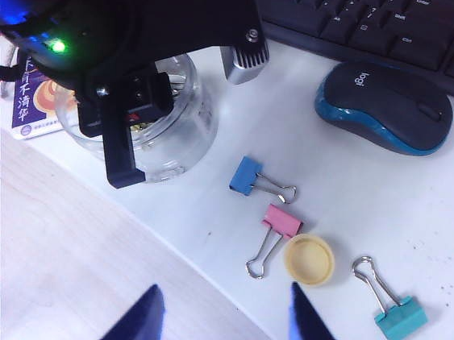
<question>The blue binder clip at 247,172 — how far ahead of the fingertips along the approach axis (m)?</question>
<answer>0.159 m</answer>
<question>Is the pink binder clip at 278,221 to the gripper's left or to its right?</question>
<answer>Right</answer>
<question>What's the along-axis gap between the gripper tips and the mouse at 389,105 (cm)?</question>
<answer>16.7 cm</answer>
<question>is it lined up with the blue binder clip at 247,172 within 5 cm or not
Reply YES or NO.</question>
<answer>NO</answer>
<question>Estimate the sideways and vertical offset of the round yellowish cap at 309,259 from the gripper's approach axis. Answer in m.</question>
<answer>0.037 m right / 0.108 m down</answer>
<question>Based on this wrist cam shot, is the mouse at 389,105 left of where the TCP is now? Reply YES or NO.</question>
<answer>NO</answer>
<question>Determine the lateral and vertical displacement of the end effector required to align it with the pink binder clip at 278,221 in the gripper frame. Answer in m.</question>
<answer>0.017 m right / 0.094 m down</answer>
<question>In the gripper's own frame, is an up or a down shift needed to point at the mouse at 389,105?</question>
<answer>Down</answer>
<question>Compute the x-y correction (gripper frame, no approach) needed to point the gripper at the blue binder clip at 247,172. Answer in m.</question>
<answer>0.005 m left / 0.078 m down</answer>
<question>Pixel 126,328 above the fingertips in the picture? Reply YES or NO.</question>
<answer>NO</answer>
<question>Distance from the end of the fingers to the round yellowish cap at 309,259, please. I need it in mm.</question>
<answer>156 mm</answer>
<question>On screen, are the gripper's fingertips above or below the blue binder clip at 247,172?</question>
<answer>Below</answer>
